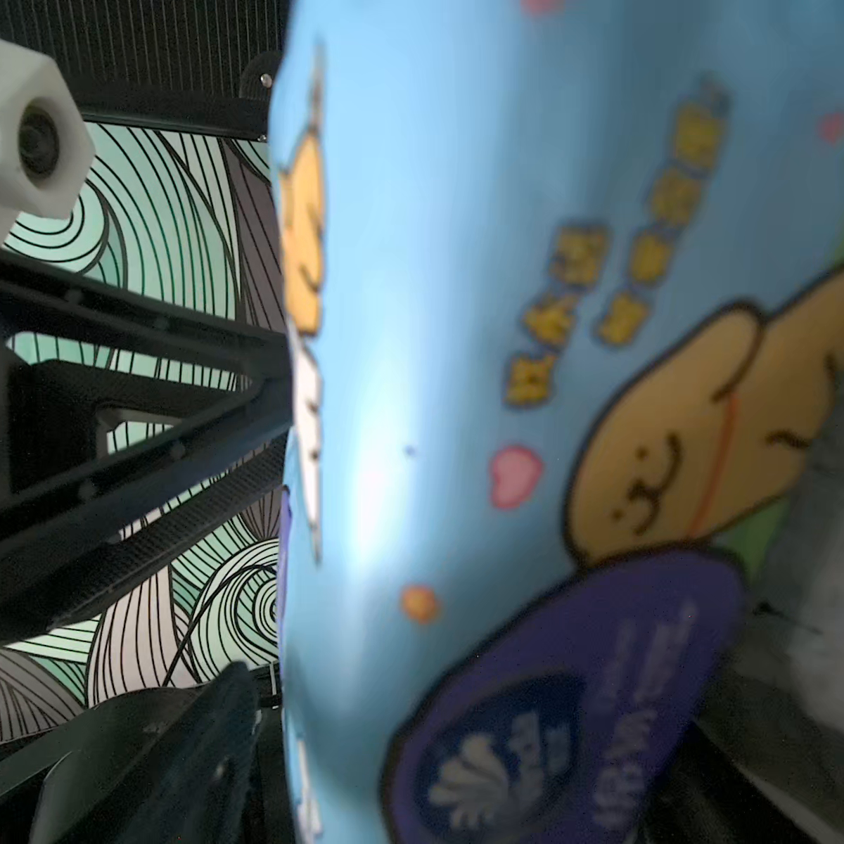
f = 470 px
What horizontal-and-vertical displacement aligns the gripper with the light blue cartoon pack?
Shift 0.8 centimeters right and 8.9 centimeters up.

